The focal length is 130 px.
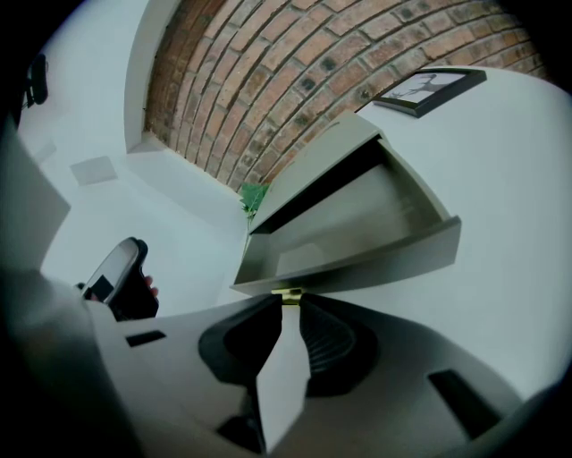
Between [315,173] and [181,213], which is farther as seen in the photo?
[181,213]

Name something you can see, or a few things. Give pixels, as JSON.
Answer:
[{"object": "small brass handle", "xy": [286, 294]}]

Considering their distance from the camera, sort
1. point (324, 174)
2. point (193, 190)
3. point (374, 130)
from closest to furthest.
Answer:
point (374, 130), point (324, 174), point (193, 190)

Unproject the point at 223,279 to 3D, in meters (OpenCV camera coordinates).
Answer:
(-0.241, 0.186, 0.435)

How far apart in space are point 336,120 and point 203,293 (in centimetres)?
59.7

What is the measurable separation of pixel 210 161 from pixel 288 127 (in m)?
0.357

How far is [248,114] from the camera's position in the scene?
0.335 m

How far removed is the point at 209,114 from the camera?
0.336 m

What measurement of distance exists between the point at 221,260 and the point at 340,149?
501mm

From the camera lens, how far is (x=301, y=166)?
0.188 meters

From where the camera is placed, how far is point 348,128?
134mm

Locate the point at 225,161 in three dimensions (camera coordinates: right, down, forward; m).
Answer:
(-0.263, -0.267, 0.478)

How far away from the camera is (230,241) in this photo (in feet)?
1.673

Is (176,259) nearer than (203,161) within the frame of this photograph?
Yes

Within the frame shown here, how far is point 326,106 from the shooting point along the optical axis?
29.2cm

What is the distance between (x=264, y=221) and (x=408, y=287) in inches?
7.09

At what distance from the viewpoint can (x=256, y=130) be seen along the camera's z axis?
0.373 metres

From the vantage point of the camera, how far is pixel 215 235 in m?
0.482
